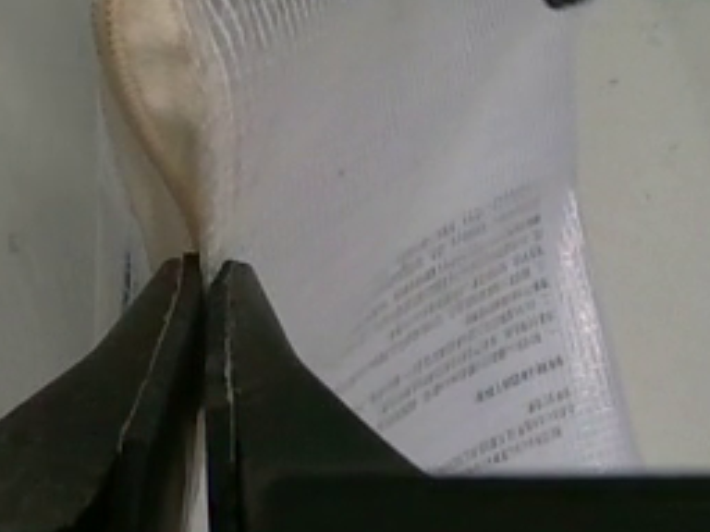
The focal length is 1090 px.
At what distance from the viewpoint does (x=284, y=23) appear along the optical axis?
0.144 m

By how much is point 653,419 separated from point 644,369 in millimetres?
16

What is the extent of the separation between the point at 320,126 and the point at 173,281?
37mm

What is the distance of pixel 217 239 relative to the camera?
0.143 m

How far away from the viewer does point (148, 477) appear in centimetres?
7.9

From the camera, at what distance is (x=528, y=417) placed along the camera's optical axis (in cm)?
19.8

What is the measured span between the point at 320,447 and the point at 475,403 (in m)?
0.107

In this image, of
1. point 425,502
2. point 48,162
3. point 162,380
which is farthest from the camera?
point 48,162

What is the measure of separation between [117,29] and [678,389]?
28.7 centimetres

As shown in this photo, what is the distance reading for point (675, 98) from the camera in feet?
1.259

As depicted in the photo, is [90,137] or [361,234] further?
[90,137]

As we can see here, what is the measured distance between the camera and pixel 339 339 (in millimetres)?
172

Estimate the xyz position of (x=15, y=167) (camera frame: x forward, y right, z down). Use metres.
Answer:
(0.309, -0.099, -0.029)

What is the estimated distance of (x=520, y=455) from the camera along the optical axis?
0.644 ft

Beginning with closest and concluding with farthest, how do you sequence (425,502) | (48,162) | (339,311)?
(425,502) < (339,311) < (48,162)

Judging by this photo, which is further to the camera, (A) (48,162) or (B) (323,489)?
(A) (48,162)

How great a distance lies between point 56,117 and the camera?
314 millimetres

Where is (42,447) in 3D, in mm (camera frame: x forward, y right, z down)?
(84, -24, 14)

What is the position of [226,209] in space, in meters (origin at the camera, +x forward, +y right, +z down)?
(0.142, -0.017, -0.008)

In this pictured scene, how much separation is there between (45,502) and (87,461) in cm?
1.0

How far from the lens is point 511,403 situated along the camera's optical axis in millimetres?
196

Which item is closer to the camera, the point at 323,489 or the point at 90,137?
the point at 323,489
